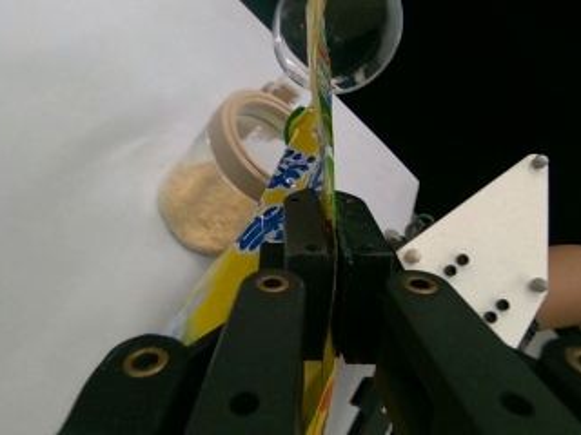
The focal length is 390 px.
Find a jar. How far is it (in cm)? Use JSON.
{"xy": [213, 187], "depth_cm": 23.5}
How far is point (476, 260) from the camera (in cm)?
14.8
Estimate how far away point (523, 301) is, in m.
0.14
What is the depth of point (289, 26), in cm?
24.0
